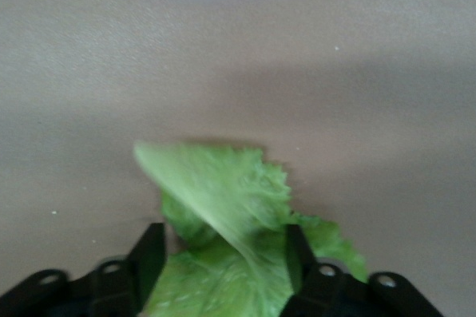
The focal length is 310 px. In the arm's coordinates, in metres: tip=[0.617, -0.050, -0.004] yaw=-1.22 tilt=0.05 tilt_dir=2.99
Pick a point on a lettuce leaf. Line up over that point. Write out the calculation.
Lettuce leaf: at (229, 206)
Where the gripper would land: (226, 239)
Gap right in the picture: about 0.003 m
Gap up in the picture: about 0.029 m
Picture right, in the arm's axes = (cos(yaw), sin(yaw)) = (cos(-1.22), sin(-1.22)) = (0.344, -0.939)
Picture up, in the arm's axes = (-sin(yaw), cos(yaw)) = (0.939, 0.344)
Move = gap right * picture right + gap up * picture up = 0.003 * (0.344, -0.939) + 0.029 * (0.939, 0.344) = (0.028, 0.007) m
Target = tip + move = (0.617, -0.050) + (0.028, 0.007) = (0.645, -0.043) m
Distance to move = sqrt(0.028^2 + 0.007^2) = 0.029 m
Lined up to begin with (within 0.02 m)? 0.029 >= 0.02, so no
